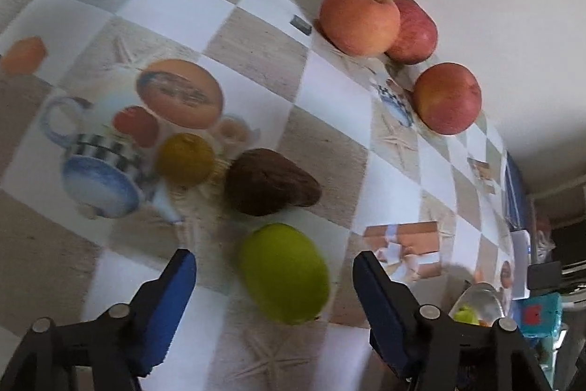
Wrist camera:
(1) If the green fruit seen at column 284, row 273 slid steadily rightward across the picture while the small yellow fruit seen at column 185, row 161 stayed put, would their side-to-side gap shrink at first?
A. no
B. yes
Solution: A.
(2) If the small yellow fruit seen at column 185, row 161 drifted to the left in the image, would it gain clearance from the green fruit seen at column 284, row 273?
A. yes
B. no
Solution: A.
(3) If you index the photo as a matrix with rows counted from the top, does the small yellow fruit seen at column 185, row 161 sit in a later row than the green fruit seen at column 284, row 273?
A. no
B. yes
Solution: A.
